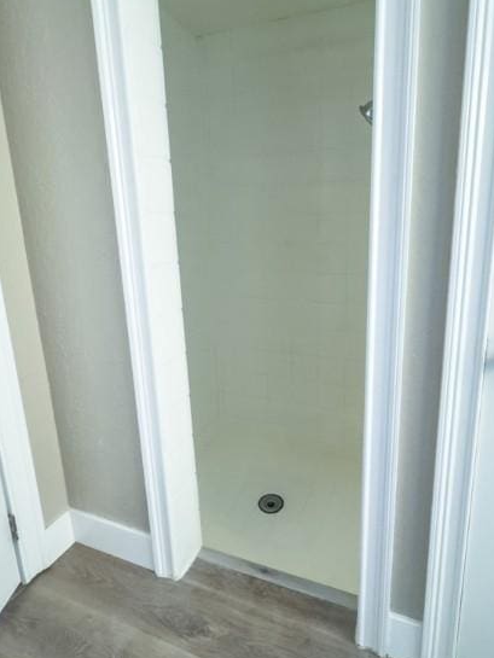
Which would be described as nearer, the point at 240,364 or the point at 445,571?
the point at 445,571

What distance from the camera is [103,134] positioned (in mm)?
1070

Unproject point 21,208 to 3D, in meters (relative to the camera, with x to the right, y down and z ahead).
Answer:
(-0.71, -0.39, 1.28)

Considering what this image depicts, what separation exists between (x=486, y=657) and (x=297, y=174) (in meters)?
1.89

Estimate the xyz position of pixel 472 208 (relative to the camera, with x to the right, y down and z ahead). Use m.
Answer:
(0.46, -0.24, 0.71)

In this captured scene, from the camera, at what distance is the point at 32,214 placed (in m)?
1.27

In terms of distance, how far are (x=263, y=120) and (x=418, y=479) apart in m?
1.75

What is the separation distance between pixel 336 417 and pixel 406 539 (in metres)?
1.15

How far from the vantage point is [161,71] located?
1.09 m

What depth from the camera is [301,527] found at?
5.83 ft

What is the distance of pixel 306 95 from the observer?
175cm

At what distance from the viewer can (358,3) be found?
1535mm

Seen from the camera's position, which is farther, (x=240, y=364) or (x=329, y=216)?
(x=240, y=364)

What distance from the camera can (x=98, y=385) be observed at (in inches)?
53.5

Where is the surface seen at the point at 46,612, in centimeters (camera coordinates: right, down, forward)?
(-63, 90, 139)

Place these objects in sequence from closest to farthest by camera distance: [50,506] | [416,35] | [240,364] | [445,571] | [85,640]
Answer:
1. [416,35]
2. [445,571]
3. [85,640]
4. [50,506]
5. [240,364]

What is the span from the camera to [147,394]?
1.24m

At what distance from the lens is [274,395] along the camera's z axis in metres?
2.29

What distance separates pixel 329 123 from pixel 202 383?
155 centimetres

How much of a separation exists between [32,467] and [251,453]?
1.15 metres

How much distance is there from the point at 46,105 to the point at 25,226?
14.9 inches

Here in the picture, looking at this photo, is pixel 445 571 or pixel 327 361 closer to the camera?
pixel 445 571

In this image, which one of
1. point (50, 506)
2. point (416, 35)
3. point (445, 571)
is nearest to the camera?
point (416, 35)
